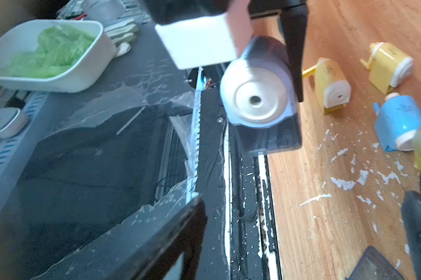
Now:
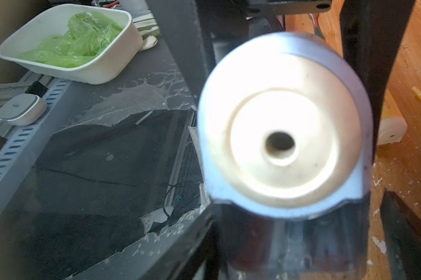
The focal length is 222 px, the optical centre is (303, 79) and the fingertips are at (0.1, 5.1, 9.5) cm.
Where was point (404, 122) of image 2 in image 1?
[348, 85]
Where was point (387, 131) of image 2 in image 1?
[334, 92]
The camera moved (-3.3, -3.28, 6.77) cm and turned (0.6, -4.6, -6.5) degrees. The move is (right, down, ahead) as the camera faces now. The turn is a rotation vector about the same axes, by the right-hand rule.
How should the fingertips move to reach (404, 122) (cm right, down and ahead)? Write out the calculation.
Match in image 1: (348, 85)
Lens distortion: small
Corrected for the turn = (348, 85) rotated by (-0.6, 4.6, 6.5) degrees = (366, 94)
Shift in x = 366 - 404 = -38 px
Pixels from centre = 366 - 303 = 63 px
Depth = (focal length * move right - pixels from centre * move ahead) / shift = (222 * (-3.3) - 63 * 6.77) / (-38) = (-732.6 - 426.51) / (-38) = -1159.11 / (-38) = 30.5 cm
Right of the camera: about 13.9 cm
Down from the camera: about 5.5 cm
Offset = (right, down, depth) - fingertips = (13.9, 5.5, 30.5) - (0.1, 5.1, 9.5) = (13.8, 0.4, 21.0) cm
Would closing now pinch that exact spot? no
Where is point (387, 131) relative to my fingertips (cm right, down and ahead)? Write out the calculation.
Match in image 1: (334, 92)
Lens distortion: small
Corrected for the turn = (334, 92) rotated by (-0.6, 4.6, 6.5) degrees = (351, 99)
Shift in x = 351 - 387 = -36 px
Pixels from centre = 351 - 303 = 48 px
Depth = (focal length * move right - pixels from centre * move ahead) / shift = (222 * (-3.3) - 48 * 6.77) / (-36) = (-732.6 - 324.96) / (-36) = -1057.56 / (-36) = 29.4 cm
Right of the camera: about 11.1 cm
Down from the camera: about 6.4 cm
Offset = (right, down, depth) - fingertips = (11.1, 6.4, 29.4) - (0.1, 5.1, 9.5) = (11.0, 1.3, 19.9) cm
Would closing now pinch that exact spot? no
